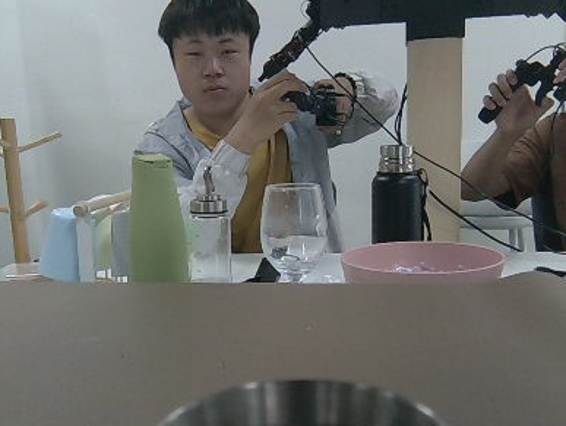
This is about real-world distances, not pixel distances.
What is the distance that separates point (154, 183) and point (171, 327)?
0.803ft

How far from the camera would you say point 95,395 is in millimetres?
418

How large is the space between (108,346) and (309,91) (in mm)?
828

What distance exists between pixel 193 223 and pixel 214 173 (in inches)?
12.32

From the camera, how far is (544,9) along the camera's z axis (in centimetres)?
119.4

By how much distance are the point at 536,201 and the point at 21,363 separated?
5.173ft

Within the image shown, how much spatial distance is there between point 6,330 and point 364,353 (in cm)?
30.4

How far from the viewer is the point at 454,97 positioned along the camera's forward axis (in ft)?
4.03

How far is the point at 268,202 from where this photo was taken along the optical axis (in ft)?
2.53

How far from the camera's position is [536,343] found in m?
0.49

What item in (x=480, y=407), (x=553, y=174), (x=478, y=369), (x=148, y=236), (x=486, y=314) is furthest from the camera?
(x=553, y=174)

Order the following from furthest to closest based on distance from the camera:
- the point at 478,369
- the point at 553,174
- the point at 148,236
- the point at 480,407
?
the point at 553,174
the point at 148,236
the point at 478,369
the point at 480,407

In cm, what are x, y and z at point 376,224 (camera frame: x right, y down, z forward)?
(13.7, 1.8, 100.0)

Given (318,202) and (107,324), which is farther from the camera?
(318,202)

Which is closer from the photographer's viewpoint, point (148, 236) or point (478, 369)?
point (478, 369)

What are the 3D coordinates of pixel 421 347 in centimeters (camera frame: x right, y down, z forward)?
(10.1, 9.8, 49.1)

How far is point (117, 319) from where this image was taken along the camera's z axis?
584 mm

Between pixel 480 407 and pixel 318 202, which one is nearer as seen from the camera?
pixel 480 407

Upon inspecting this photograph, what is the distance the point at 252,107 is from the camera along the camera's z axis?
1216 mm

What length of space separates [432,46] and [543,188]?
709 mm

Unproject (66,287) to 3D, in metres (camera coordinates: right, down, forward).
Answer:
(-0.231, 0.079, 0.716)

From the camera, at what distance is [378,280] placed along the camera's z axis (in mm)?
770

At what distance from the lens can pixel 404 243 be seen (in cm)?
93.4
